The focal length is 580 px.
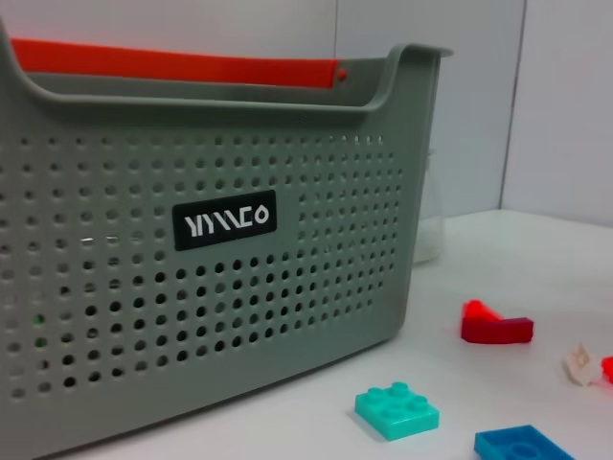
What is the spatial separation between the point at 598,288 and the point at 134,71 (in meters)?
0.460

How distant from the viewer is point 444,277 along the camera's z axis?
1.852ft

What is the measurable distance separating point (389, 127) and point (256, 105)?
0.340 feet

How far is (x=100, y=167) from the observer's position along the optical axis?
240mm

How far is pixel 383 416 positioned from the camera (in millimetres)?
294

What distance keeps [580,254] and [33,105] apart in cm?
62.1

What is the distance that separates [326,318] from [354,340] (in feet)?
0.115

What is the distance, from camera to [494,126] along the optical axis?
881mm

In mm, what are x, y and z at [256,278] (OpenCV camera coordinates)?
(-23, 23, 301)

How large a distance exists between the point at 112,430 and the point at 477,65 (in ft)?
2.365

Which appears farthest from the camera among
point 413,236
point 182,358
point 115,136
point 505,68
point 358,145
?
point 505,68

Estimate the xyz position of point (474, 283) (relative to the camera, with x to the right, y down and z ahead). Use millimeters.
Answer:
(164, 46, 551)

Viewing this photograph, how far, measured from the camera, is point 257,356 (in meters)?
0.311

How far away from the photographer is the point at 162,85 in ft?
1.664

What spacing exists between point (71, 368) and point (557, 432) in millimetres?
240

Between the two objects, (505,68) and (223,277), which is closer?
(223,277)

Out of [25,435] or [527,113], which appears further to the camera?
[527,113]

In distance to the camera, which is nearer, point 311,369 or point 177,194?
point 177,194

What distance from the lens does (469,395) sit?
1.109 ft

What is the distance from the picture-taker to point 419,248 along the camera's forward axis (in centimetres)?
59.2

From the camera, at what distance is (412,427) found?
29.4cm

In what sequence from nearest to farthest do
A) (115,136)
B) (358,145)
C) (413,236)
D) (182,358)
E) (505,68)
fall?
(115,136)
(182,358)
(358,145)
(413,236)
(505,68)

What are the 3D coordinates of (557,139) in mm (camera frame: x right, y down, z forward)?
(379, -140, 867)
